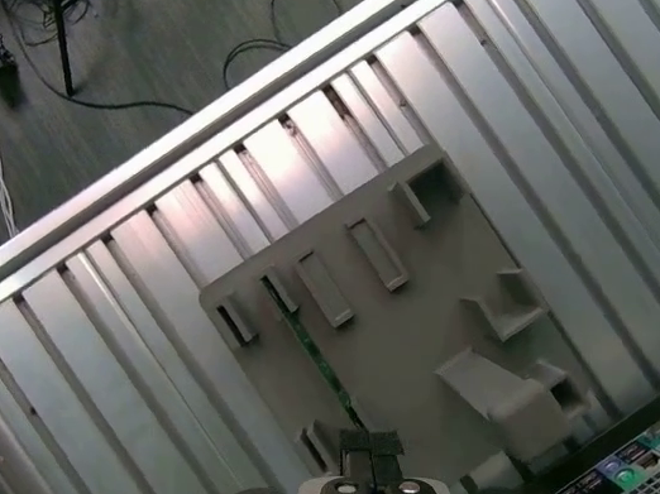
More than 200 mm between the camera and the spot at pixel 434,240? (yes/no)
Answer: Yes.
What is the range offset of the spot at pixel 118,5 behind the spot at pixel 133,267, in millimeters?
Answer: Approx. 857 mm.
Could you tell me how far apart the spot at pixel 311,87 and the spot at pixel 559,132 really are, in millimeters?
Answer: Approx. 188 mm.
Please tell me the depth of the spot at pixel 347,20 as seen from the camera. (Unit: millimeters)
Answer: Approx. 379 mm.
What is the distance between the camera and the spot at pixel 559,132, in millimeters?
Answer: Approx. 374 mm.
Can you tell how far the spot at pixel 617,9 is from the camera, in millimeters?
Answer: Approx. 377 mm.
